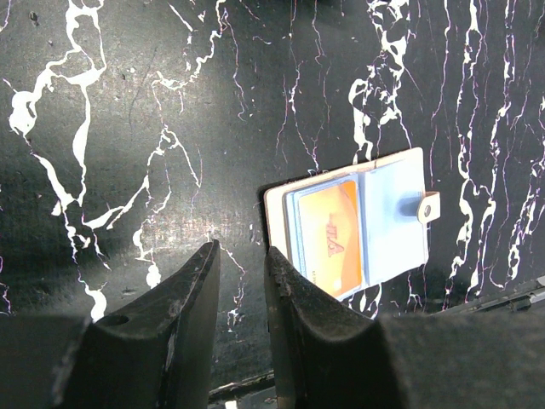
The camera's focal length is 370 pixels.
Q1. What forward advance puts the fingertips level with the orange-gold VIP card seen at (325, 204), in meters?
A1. 0.087

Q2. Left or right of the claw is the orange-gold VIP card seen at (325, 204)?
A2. right

